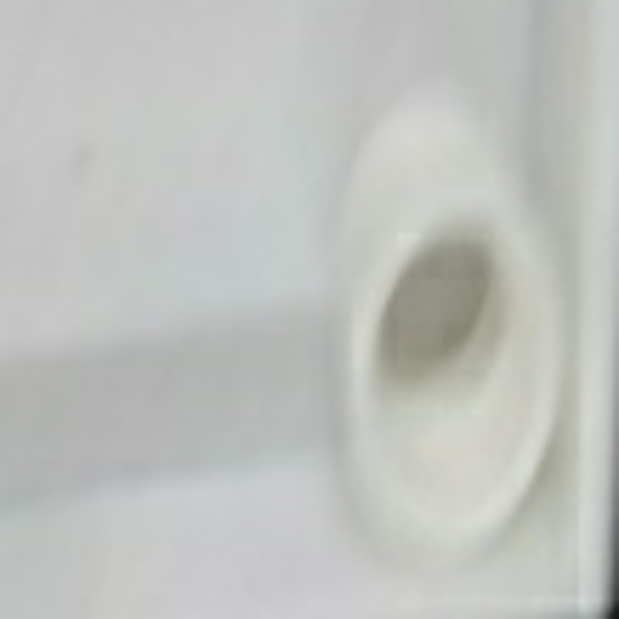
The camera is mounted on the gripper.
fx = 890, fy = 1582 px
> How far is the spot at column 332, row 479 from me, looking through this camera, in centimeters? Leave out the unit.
17.3
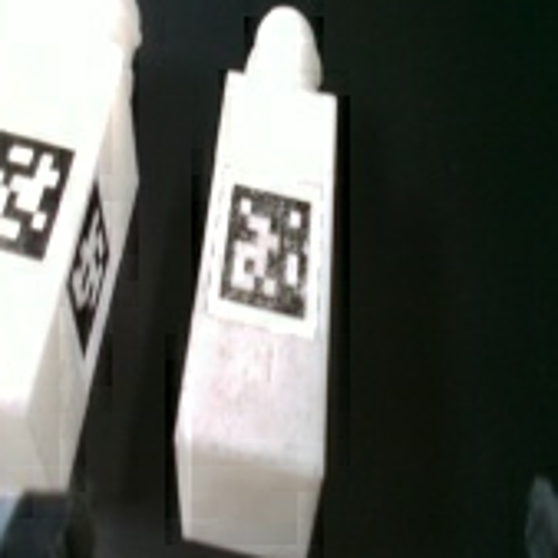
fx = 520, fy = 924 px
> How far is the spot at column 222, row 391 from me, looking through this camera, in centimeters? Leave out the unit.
10.6
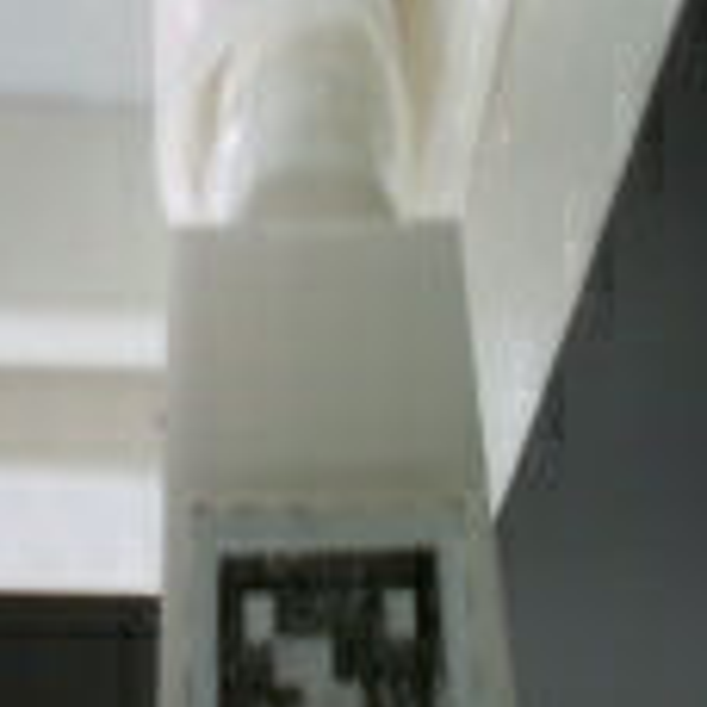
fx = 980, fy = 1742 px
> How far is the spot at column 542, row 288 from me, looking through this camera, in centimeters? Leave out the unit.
14.6
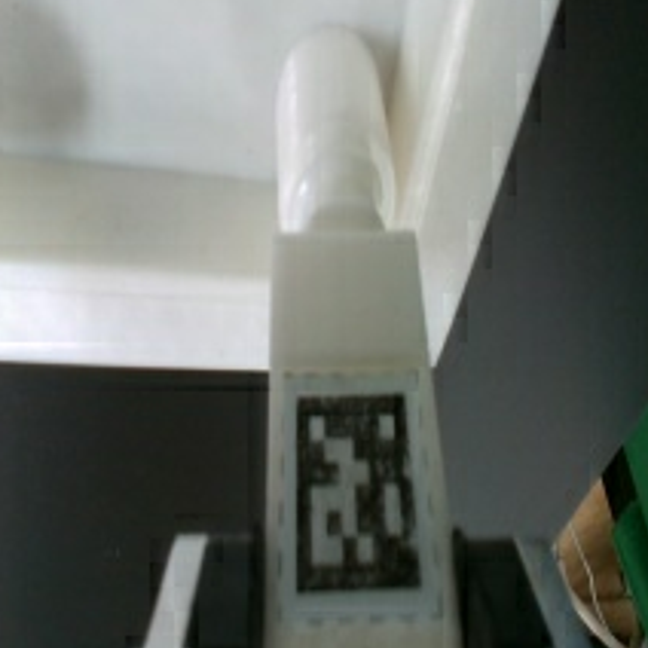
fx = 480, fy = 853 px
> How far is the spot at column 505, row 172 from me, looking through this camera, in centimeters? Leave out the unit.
17.3
